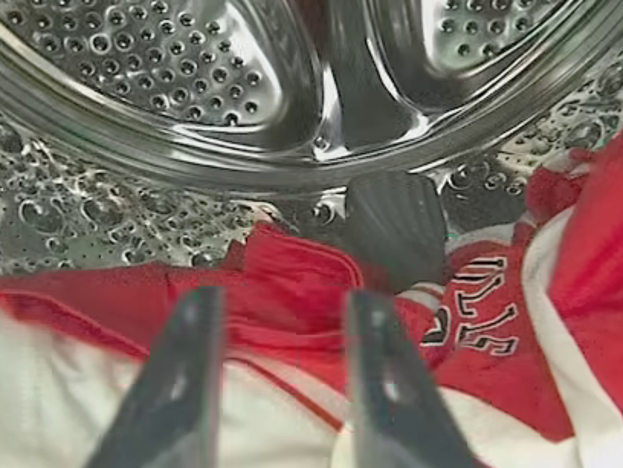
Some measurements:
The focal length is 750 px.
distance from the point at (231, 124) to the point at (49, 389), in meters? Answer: Somewhere around 0.317 meters.
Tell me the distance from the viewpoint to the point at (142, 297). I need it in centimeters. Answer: Roughly 27.7 centimeters from the viewpoint.
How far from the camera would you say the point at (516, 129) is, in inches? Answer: Roughly 19.1 inches from the viewpoint.
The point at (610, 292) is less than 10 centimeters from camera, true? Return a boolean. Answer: false
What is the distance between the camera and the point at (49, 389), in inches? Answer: The depth is 9.1 inches.
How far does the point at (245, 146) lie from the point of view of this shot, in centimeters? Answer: Somewhere near 52.7 centimeters.
